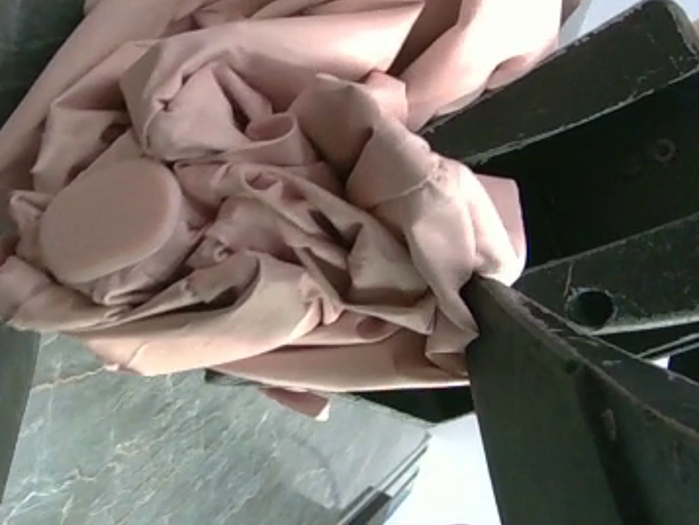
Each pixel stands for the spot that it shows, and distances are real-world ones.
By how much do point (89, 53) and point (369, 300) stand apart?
0.209ft

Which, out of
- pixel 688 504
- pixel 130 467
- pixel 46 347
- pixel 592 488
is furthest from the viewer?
pixel 130 467

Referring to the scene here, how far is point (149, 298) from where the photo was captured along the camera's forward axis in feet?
0.391

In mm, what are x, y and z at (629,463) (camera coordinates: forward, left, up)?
(89, -30, -22)

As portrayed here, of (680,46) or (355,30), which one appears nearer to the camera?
(355,30)

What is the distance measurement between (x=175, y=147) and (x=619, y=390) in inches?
2.81

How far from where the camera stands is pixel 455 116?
18.1 cm

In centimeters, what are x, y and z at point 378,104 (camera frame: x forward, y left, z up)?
(12.8, -0.5, 2.6)

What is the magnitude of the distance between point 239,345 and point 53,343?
0.193 ft

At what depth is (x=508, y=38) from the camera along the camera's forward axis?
0.549 ft

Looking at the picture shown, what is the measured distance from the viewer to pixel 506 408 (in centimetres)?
12.8

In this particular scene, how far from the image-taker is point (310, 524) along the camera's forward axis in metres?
0.484

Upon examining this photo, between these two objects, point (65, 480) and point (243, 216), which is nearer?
point (243, 216)

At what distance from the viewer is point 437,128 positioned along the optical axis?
18.1 cm

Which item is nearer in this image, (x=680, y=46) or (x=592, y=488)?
(x=592, y=488)

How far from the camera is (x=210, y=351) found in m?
0.125

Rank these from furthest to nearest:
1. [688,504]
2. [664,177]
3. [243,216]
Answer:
[664,177] → [243,216] → [688,504]

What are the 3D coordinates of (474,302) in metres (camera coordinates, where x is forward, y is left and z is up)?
(0.143, -0.022, -0.007)

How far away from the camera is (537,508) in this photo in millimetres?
117

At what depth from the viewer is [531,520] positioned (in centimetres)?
11.9

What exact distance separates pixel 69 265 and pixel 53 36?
44mm

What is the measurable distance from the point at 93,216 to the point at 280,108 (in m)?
0.040

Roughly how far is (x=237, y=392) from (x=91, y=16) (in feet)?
0.580
